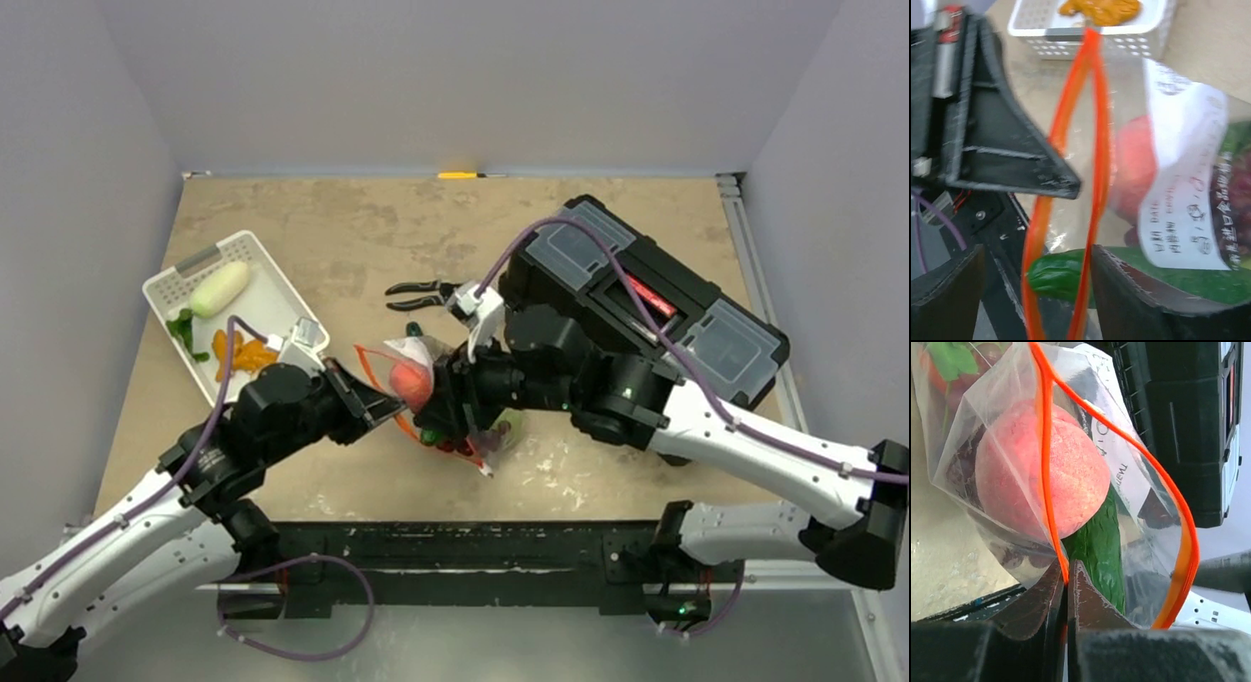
[request] The point at 917,194 or the point at 987,147: which one is nearer the camera? Reply in plain English.
[reply] The point at 987,147.
[request] Estimate the distance between the camera and the point at 937,213. Measure in centimetres. Reply in plain English.
[reply] The point at 937,213 sits about 47.7 centimeters away.
[request] Which object lies further away from the lens, the point at 919,283 or the point at 1041,56? Reply in plain English.
[reply] My answer is the point at 1041,56.
[request] How far is the point at 1149,48 from me, looking through this camera (centimetres)? Reply in plain English.
[reply] The camera is 39.4 centimeters from the point at 1149,48.
[request] depth of the point at 1028,92
Measure in centimetres. Reply in plain English.
[reply] 49.2 centimeters, roughly.
